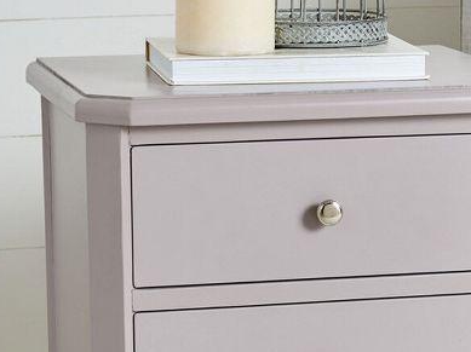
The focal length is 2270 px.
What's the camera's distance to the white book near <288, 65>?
~6.6 ft
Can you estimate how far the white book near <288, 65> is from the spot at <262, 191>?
~0.4 ft
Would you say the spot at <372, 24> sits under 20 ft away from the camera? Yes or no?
yes
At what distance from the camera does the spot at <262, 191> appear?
~6.5 ft
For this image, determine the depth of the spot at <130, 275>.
~6.4 ft
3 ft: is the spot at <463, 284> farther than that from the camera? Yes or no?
yes
